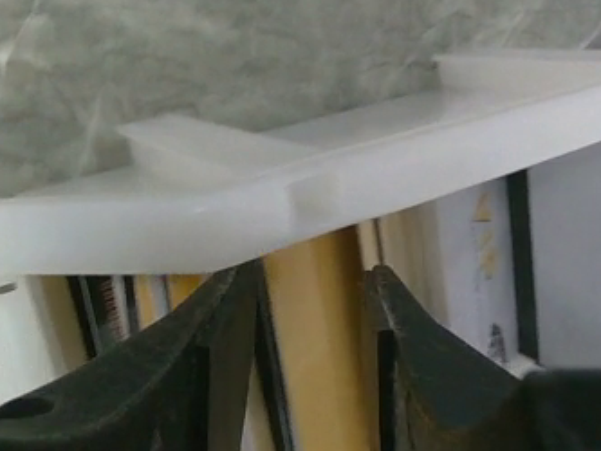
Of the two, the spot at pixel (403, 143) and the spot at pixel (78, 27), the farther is the spot at pixel (78, 27).
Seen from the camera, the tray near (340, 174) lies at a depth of 10.1 centimetres.
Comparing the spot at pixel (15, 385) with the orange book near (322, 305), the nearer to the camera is the spot at pixel (15, 385).
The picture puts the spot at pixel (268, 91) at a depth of 17.8 centimetres.
